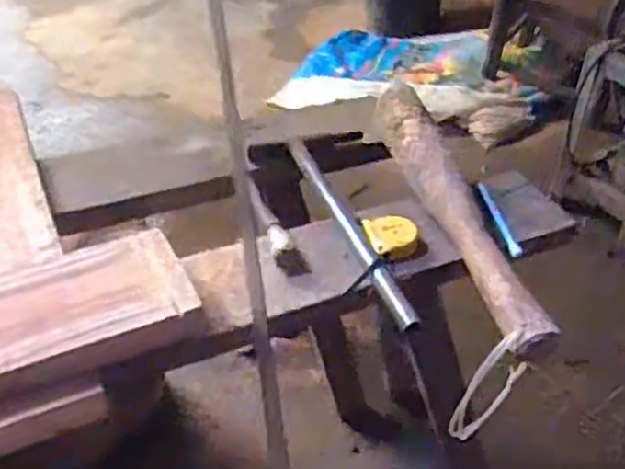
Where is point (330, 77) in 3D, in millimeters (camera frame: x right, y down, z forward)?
(57, -494, 2185)

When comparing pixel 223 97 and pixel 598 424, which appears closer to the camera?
pixel 598 424

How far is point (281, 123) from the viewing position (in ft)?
3.381

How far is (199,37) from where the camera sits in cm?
260.5

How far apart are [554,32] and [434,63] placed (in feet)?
1.233

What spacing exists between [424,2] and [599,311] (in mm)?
1379

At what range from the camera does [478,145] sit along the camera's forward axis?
184.9cm

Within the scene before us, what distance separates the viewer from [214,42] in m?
2.601

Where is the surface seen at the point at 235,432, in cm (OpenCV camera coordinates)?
(-13.4, 34.6, 122.1)

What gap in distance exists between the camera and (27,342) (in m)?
0.616

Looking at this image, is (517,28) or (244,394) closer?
(244,394)

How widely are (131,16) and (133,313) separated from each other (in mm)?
2292

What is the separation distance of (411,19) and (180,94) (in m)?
0.882

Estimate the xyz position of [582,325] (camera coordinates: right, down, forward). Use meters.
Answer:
(0.624, 0.210, 1.572)

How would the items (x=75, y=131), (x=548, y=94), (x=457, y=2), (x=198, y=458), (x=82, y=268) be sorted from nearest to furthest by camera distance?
(x=82, y=268) < (x=198, y=458) < (x=548, y=94) < (x=75, y=131) < (x=457, y=2)

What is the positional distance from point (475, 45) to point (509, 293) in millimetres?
1716

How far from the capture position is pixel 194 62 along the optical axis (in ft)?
8.484

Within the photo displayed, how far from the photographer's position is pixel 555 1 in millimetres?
1908

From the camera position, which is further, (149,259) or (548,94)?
(548,94)

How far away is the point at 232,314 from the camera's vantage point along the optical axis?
0.727m

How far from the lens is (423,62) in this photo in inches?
86.24

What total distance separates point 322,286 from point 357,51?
165.0cm

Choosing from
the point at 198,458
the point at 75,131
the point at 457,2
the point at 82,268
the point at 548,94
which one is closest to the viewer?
the point at 82,268
